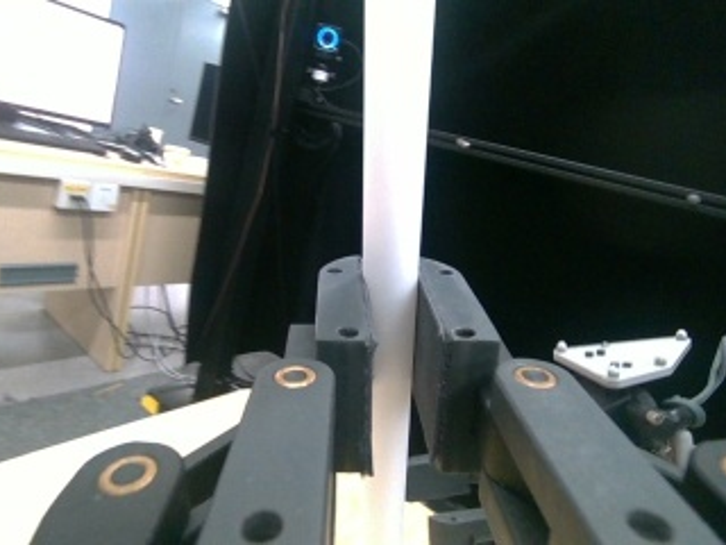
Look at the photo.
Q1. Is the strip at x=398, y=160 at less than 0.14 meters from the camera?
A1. yes

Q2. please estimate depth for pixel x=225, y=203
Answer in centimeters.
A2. 149 centimeters

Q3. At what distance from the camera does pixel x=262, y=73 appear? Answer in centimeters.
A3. 140 centimeters

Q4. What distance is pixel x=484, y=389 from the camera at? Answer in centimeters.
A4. 8 centimeters

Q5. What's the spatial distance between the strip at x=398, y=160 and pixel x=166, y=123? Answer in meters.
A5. 4.93 meters

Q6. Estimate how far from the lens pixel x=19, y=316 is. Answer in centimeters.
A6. 183 centimeters

